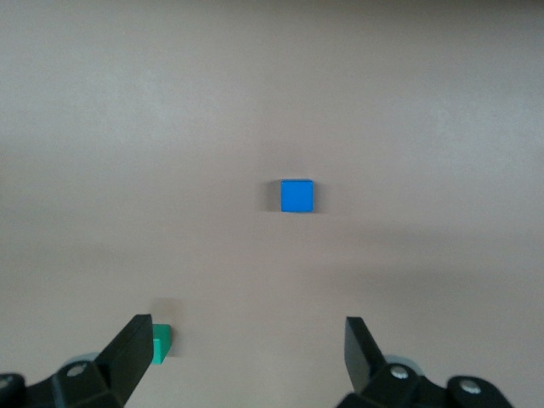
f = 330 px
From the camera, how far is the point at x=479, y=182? The point at x=479, y=182 sits about 56.0 centimetres away.
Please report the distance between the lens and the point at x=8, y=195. Looks like 57.2 centimetres.
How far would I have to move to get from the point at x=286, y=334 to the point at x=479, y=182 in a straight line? It's about 43.5 centimetres.
